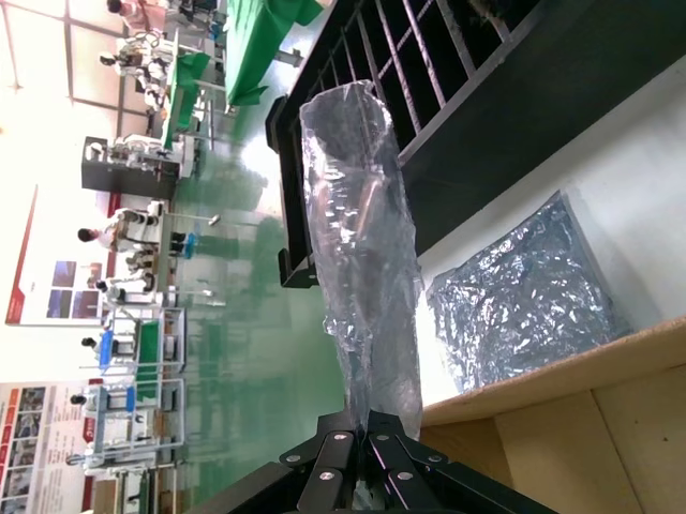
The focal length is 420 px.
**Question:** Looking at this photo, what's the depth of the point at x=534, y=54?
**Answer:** ~30 cm

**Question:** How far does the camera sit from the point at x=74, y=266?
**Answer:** ~709 cm

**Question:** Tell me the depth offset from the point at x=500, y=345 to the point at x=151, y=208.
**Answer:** ~419 cm

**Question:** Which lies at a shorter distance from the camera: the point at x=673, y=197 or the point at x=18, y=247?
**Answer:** The point at x=673, y=197

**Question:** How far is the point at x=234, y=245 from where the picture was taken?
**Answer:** ~476 cm

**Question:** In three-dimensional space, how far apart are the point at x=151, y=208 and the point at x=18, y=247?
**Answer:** ~381 cm

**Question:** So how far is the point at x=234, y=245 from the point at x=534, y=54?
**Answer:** ~465 cm

